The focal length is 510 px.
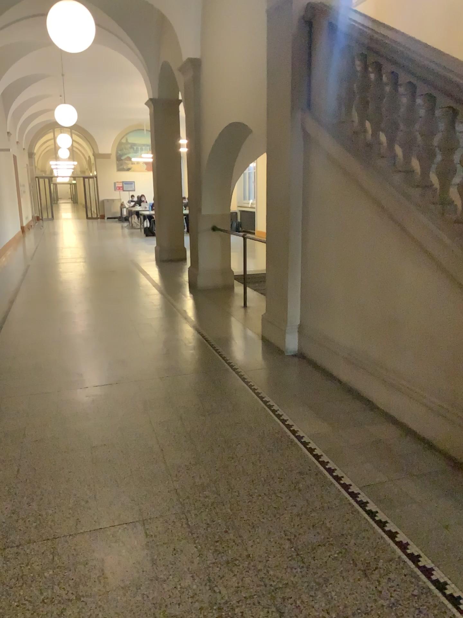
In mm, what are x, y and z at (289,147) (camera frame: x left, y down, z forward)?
(-518, -1361, 4492)

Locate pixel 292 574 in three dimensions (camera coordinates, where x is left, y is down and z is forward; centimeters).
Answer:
(-25, 110, 206)

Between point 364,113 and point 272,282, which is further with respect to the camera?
point 272,282

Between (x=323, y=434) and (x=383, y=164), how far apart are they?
185 centimetres

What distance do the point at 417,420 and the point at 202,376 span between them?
1.73 meters

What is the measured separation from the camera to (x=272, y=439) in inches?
124

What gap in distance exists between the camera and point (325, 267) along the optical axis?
4199 mm

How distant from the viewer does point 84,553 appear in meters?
2.18

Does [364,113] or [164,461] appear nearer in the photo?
[164,461]

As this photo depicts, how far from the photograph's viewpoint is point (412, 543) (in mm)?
2215

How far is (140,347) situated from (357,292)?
219cm

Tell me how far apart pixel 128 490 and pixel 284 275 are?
261cm

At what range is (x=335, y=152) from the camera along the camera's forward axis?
388cm

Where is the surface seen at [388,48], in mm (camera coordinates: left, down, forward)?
(-986, -1586, 3195)

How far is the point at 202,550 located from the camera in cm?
219

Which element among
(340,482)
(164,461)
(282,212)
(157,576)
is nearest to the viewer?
(157,576)

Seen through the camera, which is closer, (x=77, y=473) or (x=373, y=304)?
(x=77, y=473)

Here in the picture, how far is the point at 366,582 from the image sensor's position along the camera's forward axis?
79.4 inches

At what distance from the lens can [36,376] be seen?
4238 millimetres

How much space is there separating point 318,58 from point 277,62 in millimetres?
517

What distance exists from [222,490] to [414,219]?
6.25 feet

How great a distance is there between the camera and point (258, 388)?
3934mm

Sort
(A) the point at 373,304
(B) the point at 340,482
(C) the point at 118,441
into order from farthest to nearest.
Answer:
1. (A) the point at 373,304
2. (C) the point at 118,441
3. (B) the point at 340,482
